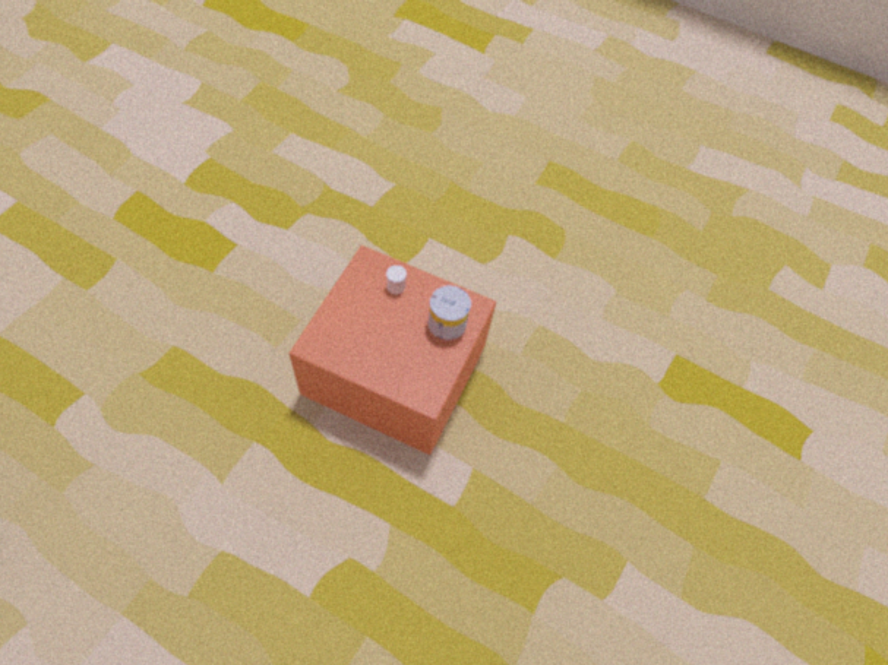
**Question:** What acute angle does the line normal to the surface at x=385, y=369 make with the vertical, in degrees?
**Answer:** approximately 0 degrees

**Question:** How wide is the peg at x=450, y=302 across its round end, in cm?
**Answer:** approximately 1.7 cm

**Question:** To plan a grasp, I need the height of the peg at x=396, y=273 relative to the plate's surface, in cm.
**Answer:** approximately 1.0 cm

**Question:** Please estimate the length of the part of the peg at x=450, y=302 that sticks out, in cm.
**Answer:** approximately 1.6 cm

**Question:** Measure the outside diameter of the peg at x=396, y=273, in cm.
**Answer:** approximately 0.9 cm

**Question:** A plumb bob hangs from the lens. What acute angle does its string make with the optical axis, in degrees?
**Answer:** approximately 31 degrees

